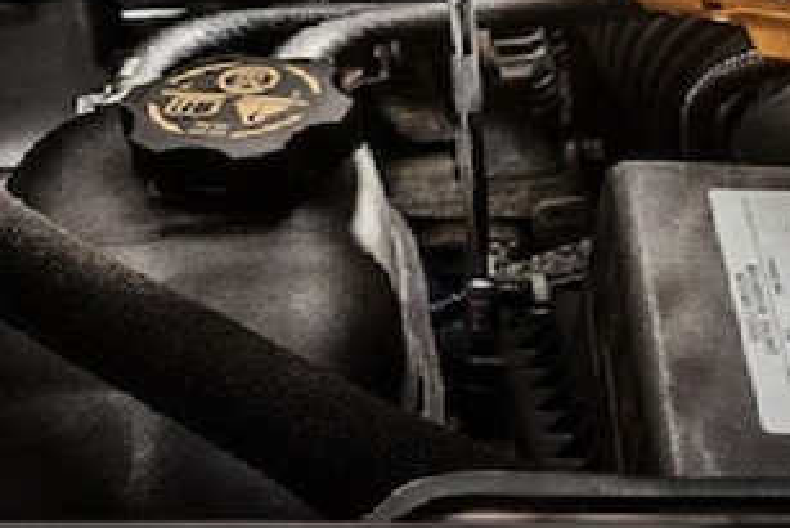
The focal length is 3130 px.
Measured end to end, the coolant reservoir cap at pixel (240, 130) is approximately 7.4 cm.
